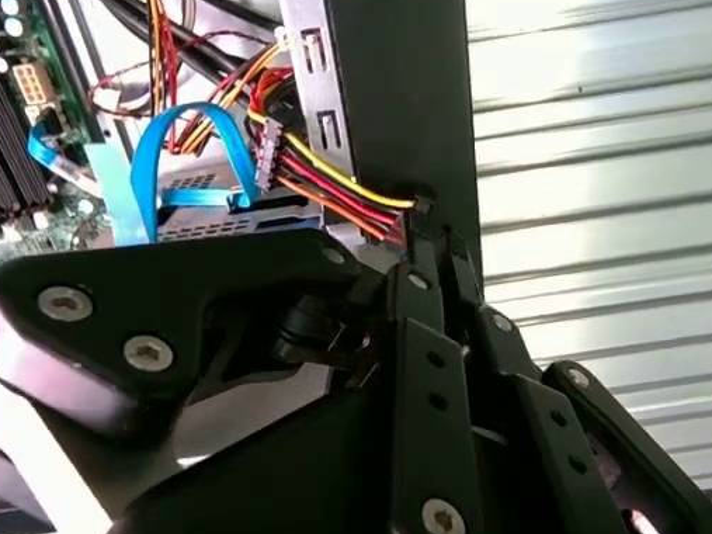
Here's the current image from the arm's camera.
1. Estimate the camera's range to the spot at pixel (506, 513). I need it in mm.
79 mm or so.
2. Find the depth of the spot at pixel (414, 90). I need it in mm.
Around 157 mm.
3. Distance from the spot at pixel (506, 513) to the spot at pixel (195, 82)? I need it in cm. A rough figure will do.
Looks like 29 cm.
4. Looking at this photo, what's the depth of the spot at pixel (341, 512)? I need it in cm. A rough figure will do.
About 7 cm.
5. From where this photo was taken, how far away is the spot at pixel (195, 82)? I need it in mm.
Estimated at 311 mm.
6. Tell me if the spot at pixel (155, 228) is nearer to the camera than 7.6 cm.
No
